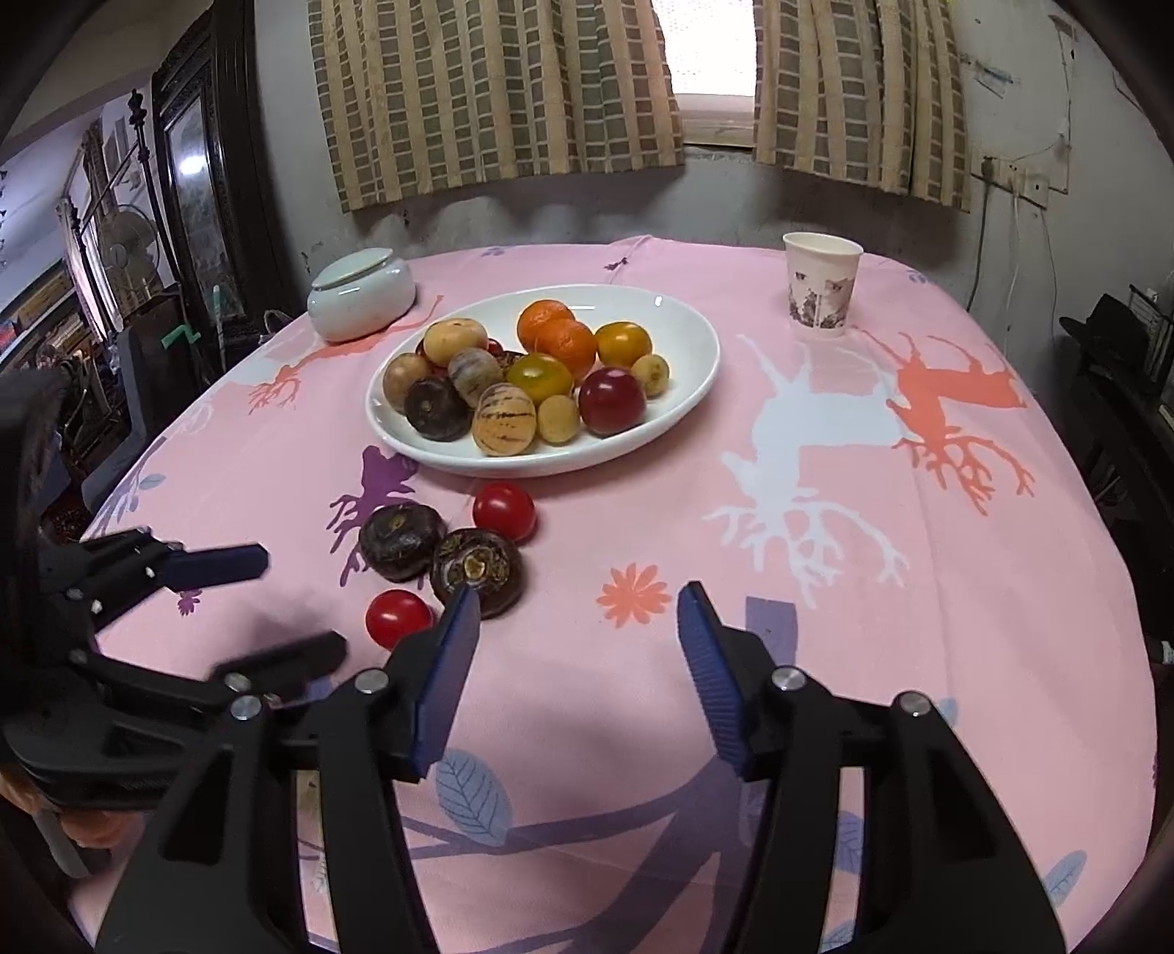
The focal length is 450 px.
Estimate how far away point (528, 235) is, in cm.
102.1
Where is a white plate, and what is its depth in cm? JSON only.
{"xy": [682, 336], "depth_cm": 32.9}
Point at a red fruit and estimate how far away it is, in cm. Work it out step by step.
Pixel: (503, 508)
Edges: (475, 497), (536, 521)
Size in the image = sqrt((536 - 475)^2 + (521 - 497)^2) = 66 px
Real size ≈ 3.3 cm
Distance from the camera = focal length * real size / size in the image = 450 * 3.3 / 66 = 22.5 cm
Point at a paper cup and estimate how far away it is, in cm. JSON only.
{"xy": [821, 263], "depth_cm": 29.6}
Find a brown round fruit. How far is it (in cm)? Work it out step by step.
Pixel: (507, 419)
Edges: (473, 420), (536, 420)
Size in the image = 536 - 473 = 63 px
Real size ≈ 3.6 cm
Distance from the camera = focal length * real size / size in the image = 450 * 3.6 / 63 = 25.7 cm
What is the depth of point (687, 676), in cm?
16.6
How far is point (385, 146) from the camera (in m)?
0.807
